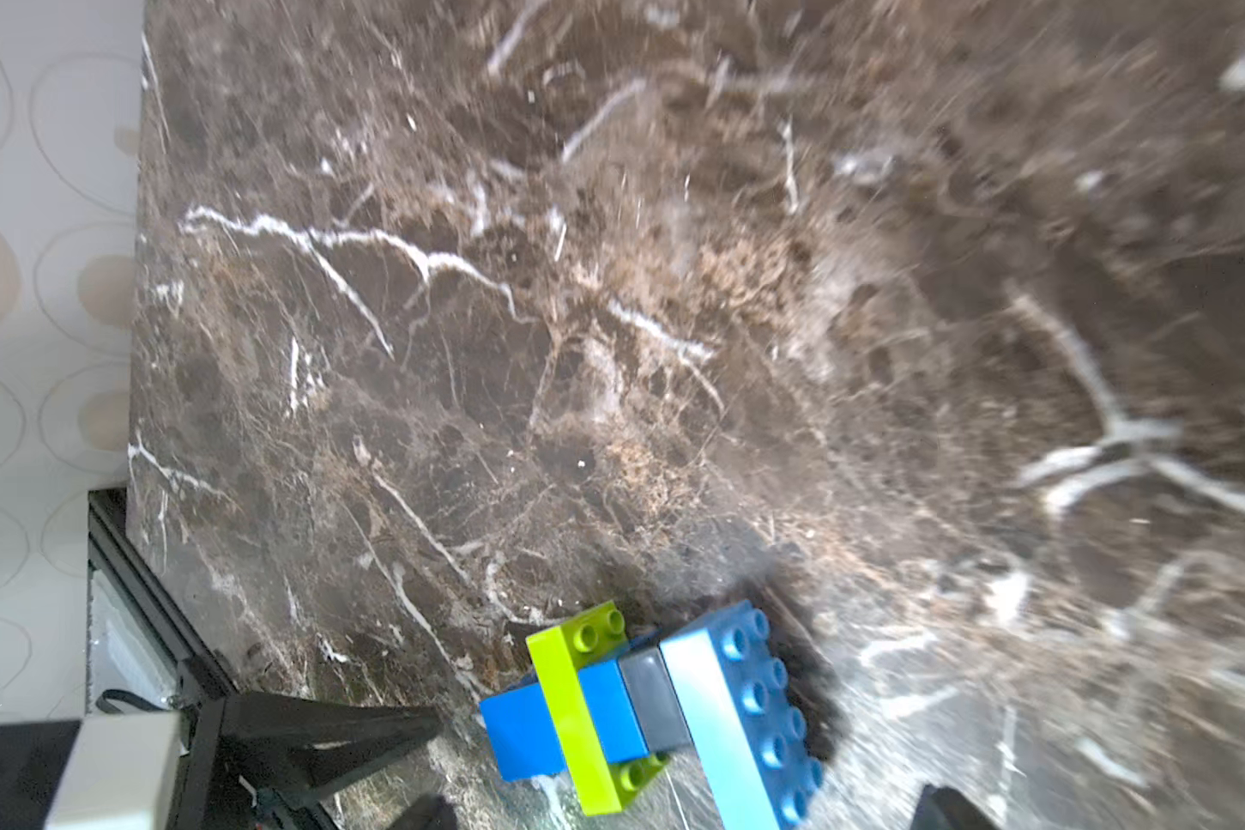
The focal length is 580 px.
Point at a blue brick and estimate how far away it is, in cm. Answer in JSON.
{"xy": [727, 674], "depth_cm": 17.4}
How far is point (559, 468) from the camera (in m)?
0.239
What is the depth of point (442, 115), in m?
0.249
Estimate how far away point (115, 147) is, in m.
0.438
